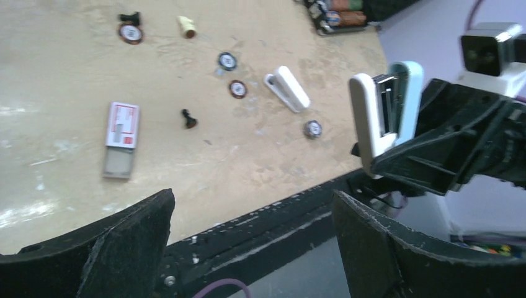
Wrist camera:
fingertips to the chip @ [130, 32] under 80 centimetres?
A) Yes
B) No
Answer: A
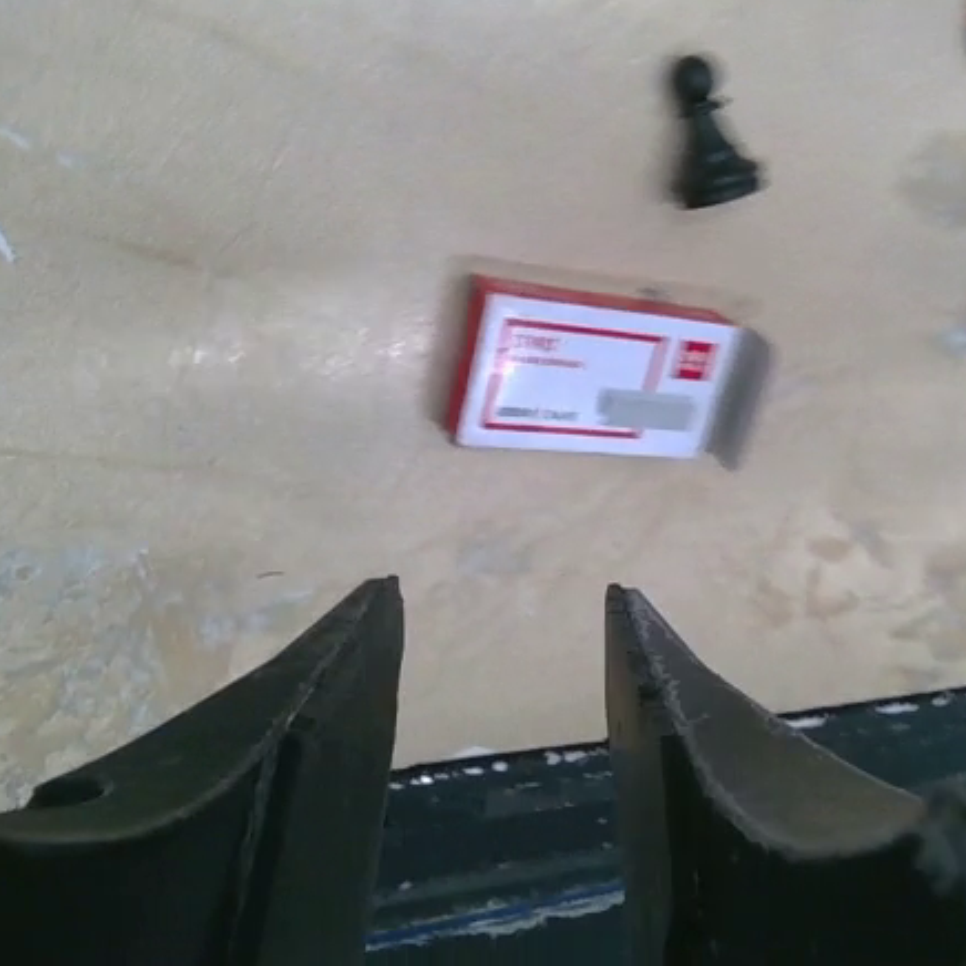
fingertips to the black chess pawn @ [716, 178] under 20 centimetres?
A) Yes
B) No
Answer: A
